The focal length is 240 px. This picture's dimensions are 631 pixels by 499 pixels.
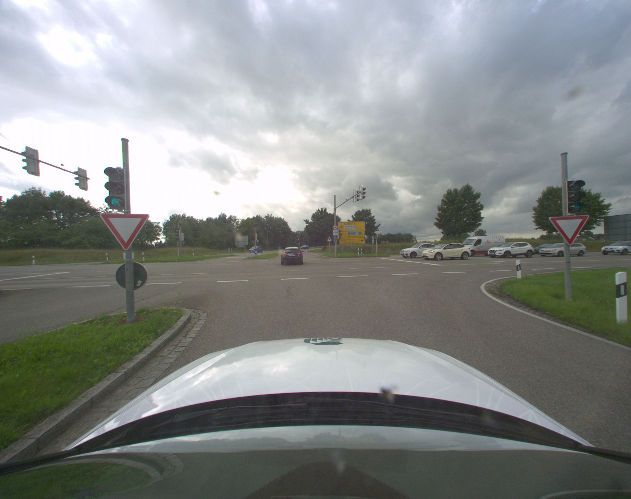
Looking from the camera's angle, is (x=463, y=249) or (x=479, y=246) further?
(x=479, y=246)

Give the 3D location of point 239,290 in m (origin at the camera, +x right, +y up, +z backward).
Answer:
(-3.01, -1.55, -8.88)

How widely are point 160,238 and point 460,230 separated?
4268cm

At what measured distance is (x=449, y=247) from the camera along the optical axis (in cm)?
2266

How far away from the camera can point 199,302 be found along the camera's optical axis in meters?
6.77

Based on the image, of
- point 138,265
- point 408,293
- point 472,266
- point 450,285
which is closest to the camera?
point 408,293

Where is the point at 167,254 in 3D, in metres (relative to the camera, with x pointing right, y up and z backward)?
(-3.36, -0.13, -5.20)

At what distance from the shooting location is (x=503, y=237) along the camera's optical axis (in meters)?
28.2

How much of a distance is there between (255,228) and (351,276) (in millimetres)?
58891

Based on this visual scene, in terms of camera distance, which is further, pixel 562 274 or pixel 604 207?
pixel 604 207

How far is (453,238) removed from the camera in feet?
144

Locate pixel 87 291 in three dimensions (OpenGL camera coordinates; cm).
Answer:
(-884, -164, -898)

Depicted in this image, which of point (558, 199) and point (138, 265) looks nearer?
point (138, 265)

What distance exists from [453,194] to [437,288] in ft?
128

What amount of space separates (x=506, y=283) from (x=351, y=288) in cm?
623

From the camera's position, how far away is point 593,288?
7.49 m

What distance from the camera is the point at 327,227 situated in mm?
58621

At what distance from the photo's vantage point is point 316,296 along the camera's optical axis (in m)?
7.31

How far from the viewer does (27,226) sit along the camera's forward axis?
40810mm

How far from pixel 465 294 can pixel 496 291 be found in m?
1.65

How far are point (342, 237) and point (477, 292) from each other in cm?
2212

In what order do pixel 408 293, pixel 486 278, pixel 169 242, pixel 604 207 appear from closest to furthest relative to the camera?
pixel 169 242 < pixel 408 293 < pixel 486 278 < pixel 604 207

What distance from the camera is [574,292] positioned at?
21.6ft
